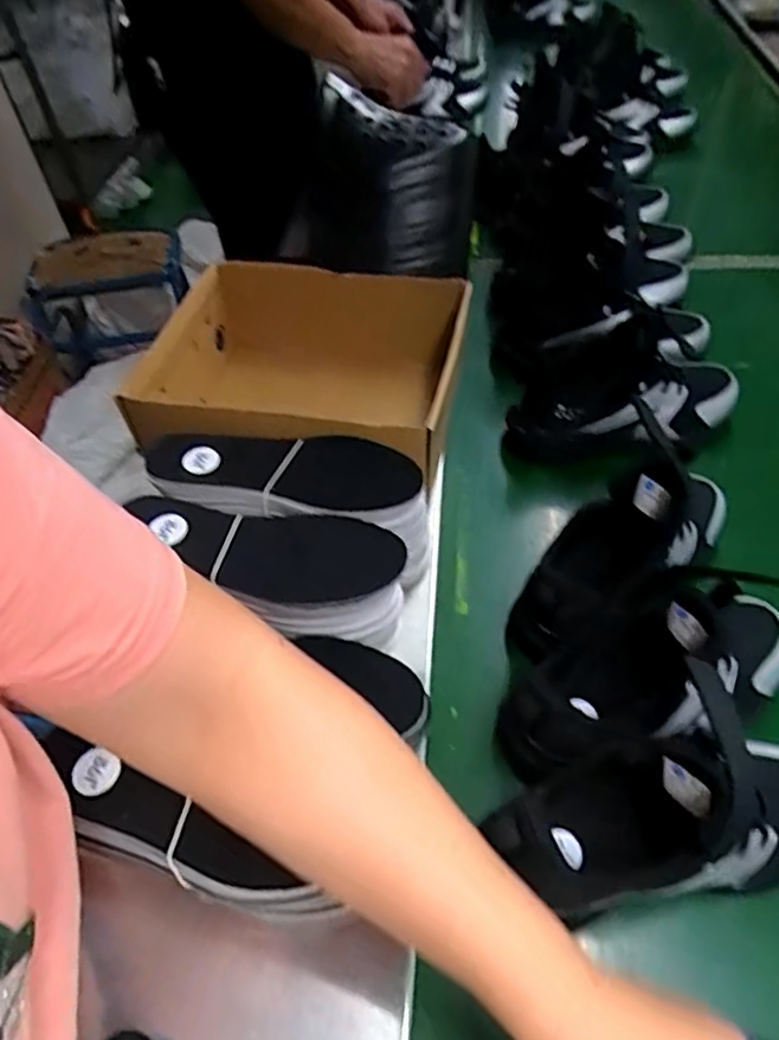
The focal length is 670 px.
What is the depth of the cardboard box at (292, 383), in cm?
63.2
